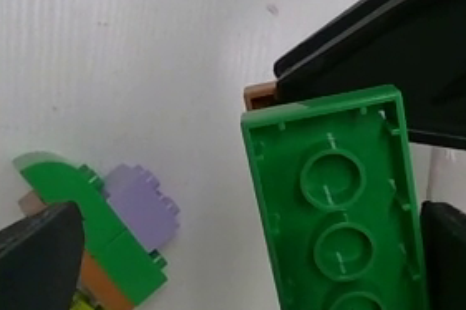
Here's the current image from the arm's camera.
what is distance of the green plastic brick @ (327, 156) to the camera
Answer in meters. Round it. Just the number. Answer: 0.13
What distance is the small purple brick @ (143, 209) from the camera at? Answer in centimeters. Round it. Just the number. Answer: 28
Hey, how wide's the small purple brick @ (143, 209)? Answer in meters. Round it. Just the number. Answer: 0.02
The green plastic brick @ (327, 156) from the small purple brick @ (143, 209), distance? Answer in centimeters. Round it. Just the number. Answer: 17
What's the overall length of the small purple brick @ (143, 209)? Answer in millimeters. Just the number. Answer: 41
